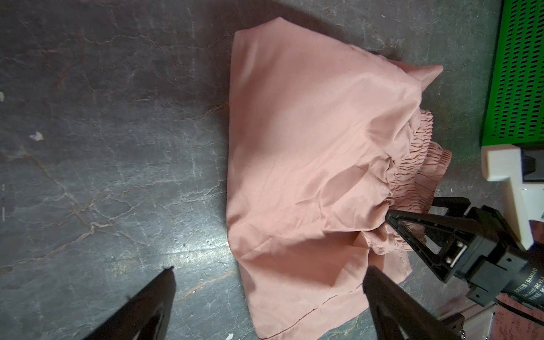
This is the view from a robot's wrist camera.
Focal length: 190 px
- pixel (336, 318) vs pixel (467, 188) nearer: pixel (336, 318)
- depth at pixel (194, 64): 7 in
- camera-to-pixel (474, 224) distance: 8 in
